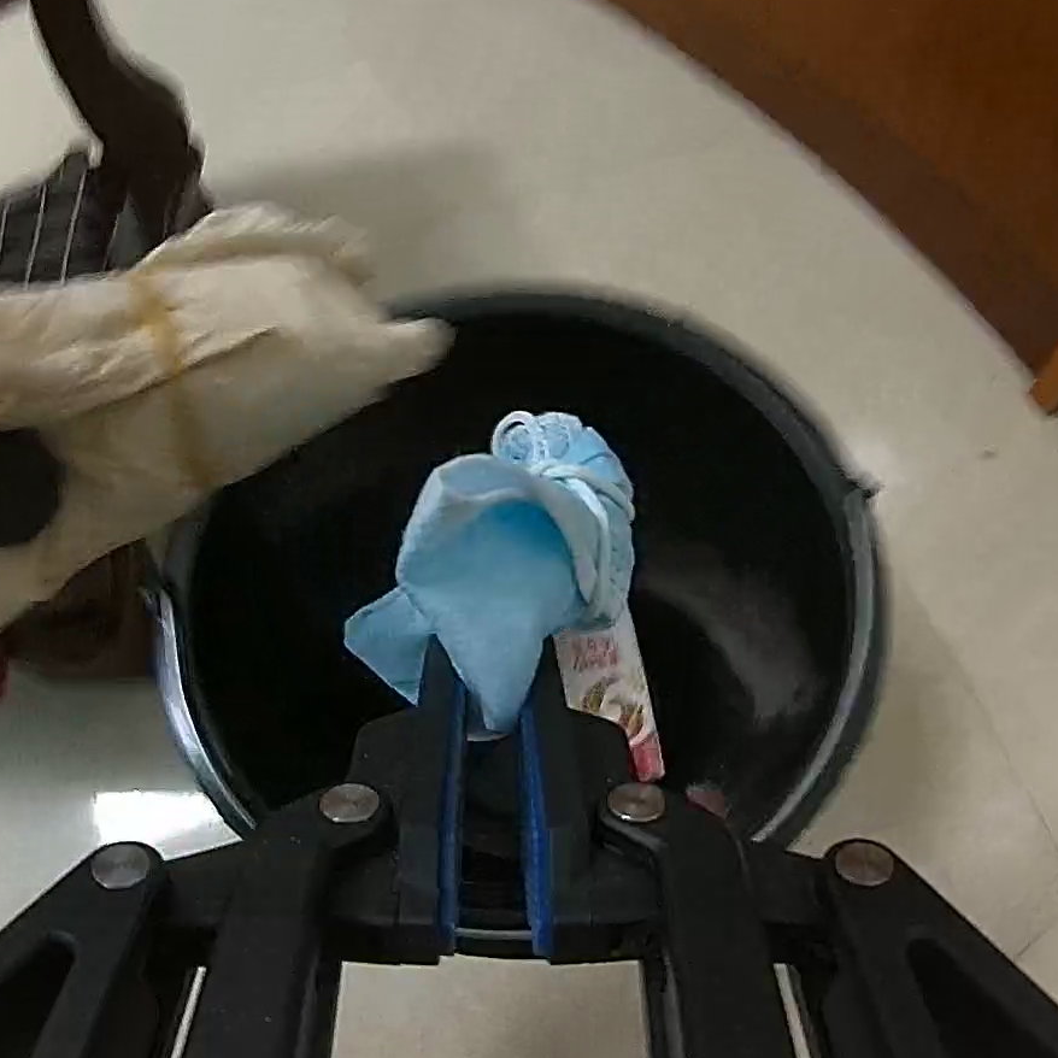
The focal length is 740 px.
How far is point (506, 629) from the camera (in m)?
0.107
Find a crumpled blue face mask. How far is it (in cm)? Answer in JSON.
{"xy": [509, 563], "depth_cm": 10.9}
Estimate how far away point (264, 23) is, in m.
1.005
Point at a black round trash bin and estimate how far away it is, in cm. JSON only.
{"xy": [776, 504], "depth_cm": 27.0}
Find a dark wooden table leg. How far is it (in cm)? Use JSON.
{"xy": [70, 37], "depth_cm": 48.0}
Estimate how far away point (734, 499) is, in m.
0.298
